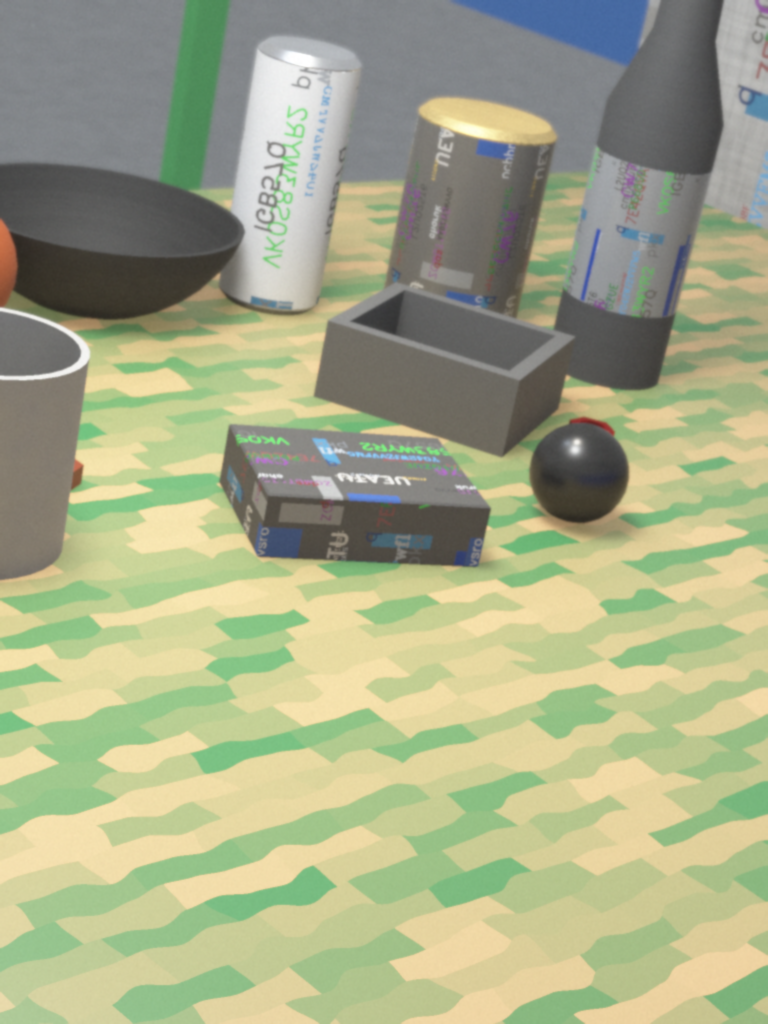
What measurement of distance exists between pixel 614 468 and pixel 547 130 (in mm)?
279

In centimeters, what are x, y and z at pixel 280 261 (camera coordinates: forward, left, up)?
(106.2, 5.3, 12.7)

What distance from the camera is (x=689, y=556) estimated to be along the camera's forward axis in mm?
886

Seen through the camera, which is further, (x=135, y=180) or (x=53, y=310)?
(x=135, y=180)

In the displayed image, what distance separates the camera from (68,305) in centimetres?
99.8

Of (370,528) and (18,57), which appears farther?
(18,57)

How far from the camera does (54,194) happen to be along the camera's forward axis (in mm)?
1086

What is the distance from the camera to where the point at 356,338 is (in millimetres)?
960

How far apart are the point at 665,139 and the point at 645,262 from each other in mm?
62

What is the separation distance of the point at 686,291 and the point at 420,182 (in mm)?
248

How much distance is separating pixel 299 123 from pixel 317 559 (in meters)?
0.31

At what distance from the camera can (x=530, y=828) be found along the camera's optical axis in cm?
65.8

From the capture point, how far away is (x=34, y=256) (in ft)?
3.18

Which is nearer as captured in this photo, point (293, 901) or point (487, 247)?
point (293, 901)

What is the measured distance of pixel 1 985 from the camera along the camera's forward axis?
53.7 cm

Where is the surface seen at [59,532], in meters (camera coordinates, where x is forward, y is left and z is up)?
(0.763, 0.118, -0.007)

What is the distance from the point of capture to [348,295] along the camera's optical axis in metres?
1.13
